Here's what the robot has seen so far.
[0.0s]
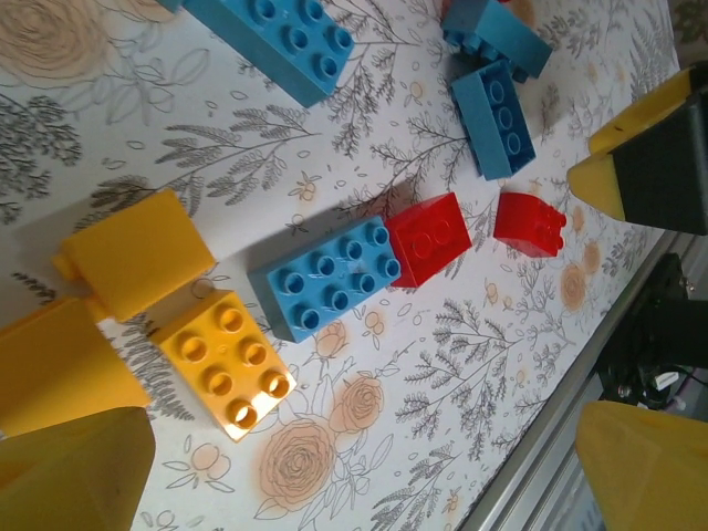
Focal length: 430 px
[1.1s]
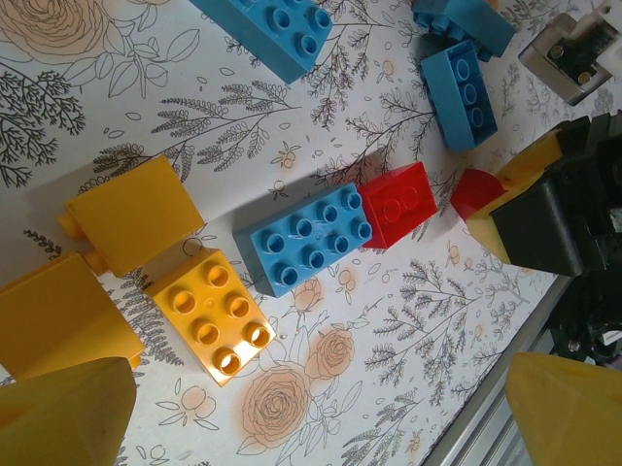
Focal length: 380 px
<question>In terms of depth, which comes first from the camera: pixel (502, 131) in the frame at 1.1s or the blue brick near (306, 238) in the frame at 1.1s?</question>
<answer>The blue brick near (306, 238) in the frame at 1.1s</answer>
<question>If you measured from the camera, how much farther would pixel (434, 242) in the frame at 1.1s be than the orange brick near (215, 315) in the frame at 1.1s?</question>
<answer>Approximately 4.2 inches</answer>
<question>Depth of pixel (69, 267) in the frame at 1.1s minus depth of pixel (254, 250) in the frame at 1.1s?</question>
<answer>Approximately -2.0 inches</answer>
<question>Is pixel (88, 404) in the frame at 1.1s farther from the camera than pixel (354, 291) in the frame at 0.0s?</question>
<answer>No</answer>
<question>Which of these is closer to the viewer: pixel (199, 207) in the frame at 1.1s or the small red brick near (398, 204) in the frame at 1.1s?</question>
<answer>Pixel (199, 207) in the frame at 1.1s</answer>
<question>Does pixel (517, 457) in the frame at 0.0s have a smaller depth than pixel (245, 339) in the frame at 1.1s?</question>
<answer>No</answer>
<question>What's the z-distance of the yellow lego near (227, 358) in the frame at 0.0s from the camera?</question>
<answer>Approximately 6.2 inches</answer>
